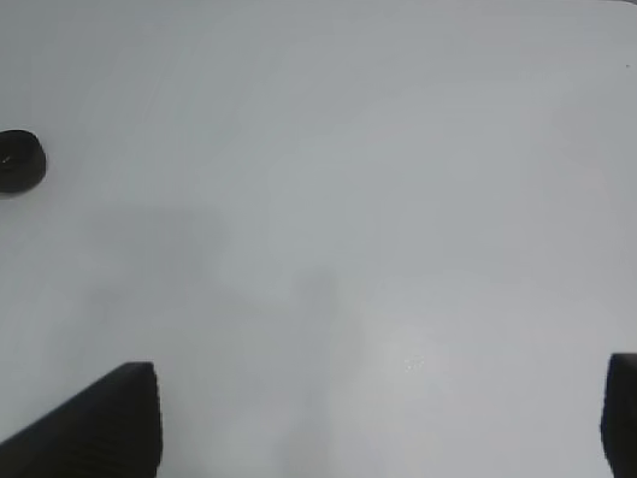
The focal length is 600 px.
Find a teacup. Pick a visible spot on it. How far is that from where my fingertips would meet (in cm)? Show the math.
Where the fingertips would meet: pixel (367, 394), depth ≈ 12.0 cm
Teacup: pixel (11, 163), depth ≈ 50.1 cm
Forward = object depth − fingertip depth = 50.1 − 12.0 = 38.1 cm
Right of the fingertips ≈ -29.2 cm
Down from the fingertips ≈ -9.3 cm
Straight-line distance = √(forward² + right² + down²) = √(38.1² + (-29.2)² + (-9.3)²) = 48.9 cm
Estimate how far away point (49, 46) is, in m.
0.63
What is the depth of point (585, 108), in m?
0.61
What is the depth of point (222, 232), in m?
0.49
